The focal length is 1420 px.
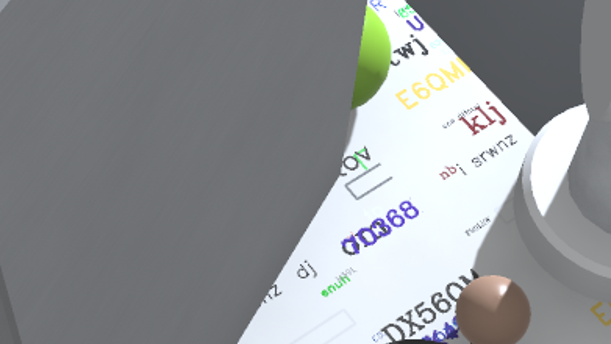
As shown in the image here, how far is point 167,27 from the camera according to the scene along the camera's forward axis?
17.29 inches

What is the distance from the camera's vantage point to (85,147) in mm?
419

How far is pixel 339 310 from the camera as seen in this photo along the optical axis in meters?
0.78

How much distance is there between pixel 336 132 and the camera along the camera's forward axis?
0.76 meters

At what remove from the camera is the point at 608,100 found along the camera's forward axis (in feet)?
2.12

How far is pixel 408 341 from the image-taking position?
2.213 ft

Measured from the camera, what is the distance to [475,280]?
2.493 feet

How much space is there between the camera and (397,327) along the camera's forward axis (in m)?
0.78

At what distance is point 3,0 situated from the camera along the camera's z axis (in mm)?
329
